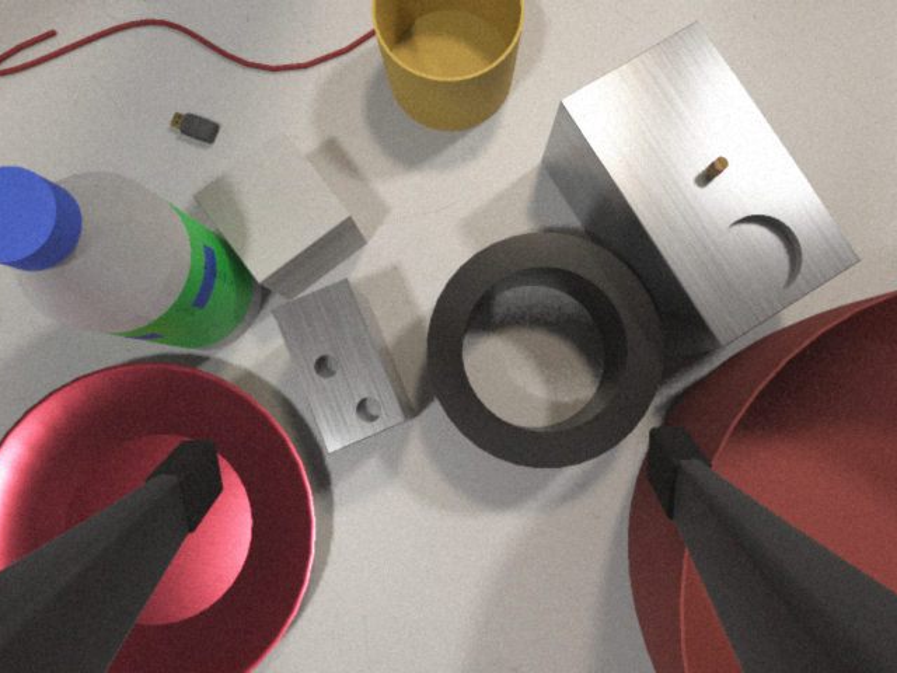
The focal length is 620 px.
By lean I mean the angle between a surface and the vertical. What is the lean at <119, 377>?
63 deg
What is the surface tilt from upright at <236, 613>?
63 deg
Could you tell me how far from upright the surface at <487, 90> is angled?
1 deg
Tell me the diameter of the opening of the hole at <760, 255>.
36 mm
